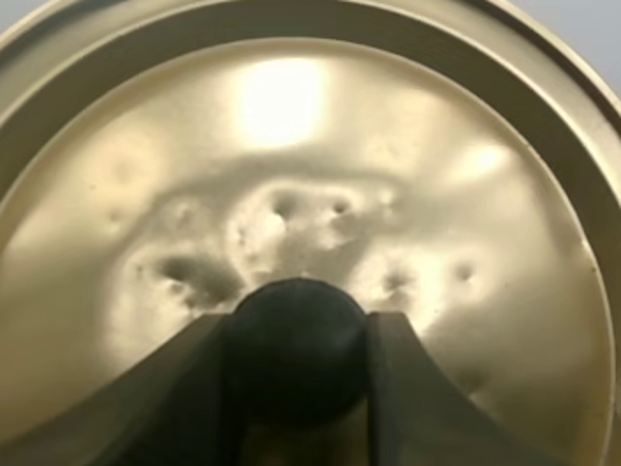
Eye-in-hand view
the surface at (171, 171) camera distance - 6in
distance from the surface at (238, 368) to the surface at (350, 78) - 3in
direct distance the surface at (160, 204)–the surface at (488, 113) - 3in
farther of the surface at (160, 204) and the surface at (65, 445) - The surface at (160, 204)
range the surface at (65, 445) to the surface at (171, 171) - 3in
nearer the camera, the surface at (280, 125) or the surface at (238, 368) - The surface at (238, 368)
range to the surface at (488, 113) - 6in
